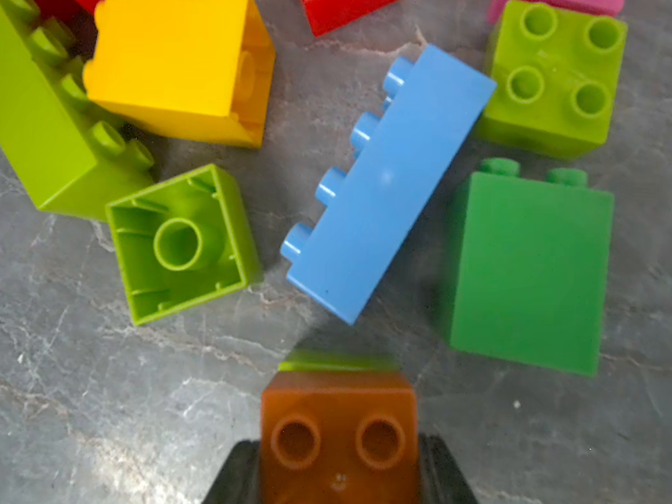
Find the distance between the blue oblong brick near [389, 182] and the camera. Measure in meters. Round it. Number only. 0.10
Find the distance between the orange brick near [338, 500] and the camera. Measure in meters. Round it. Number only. 0.08
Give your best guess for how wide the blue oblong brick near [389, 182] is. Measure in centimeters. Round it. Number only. 2
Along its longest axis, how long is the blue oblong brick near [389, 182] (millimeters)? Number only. 63
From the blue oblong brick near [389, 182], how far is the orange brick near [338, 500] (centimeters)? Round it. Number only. 6
